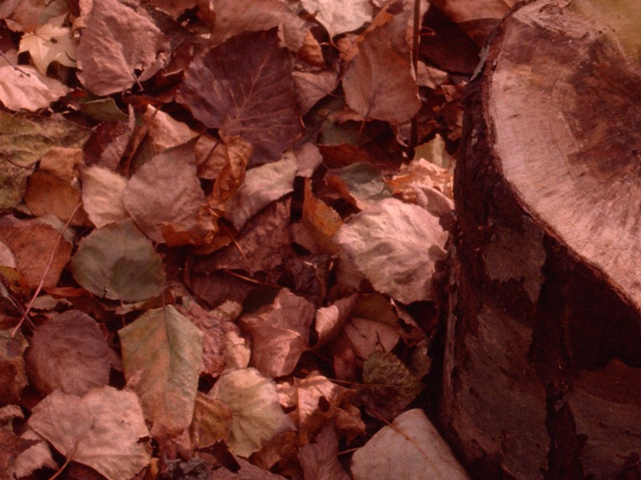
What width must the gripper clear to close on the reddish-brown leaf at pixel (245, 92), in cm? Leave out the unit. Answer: 7.0
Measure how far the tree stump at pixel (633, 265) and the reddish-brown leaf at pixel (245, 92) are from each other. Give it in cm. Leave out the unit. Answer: 29.5
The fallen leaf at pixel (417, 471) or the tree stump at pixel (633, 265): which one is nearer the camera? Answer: tree stump
